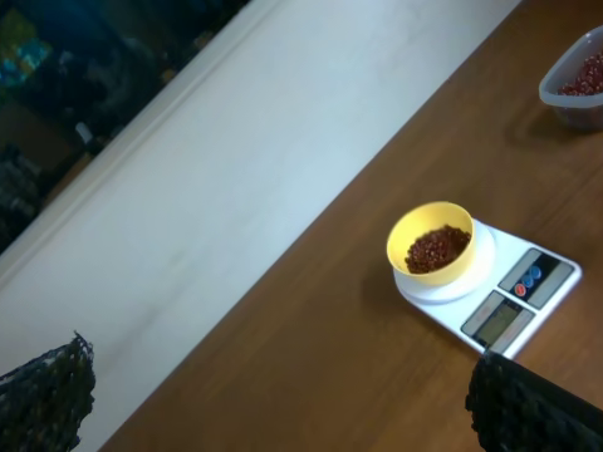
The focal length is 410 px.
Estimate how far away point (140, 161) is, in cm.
68.3
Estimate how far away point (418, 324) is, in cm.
57.1
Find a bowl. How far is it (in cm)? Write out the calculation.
Pixel: (431, 215)
Endpoints: (387, 244), (474, 244)
Span in pixels = 474 - 387 = 87 px
True span: about 11.4 cm
Depth = focal length * true span / span in pixels = 410 * 11.4 / 87 = 53.7 cm
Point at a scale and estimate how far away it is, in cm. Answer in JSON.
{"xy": [493, 306], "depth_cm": 49.9}
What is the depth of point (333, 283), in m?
0.724
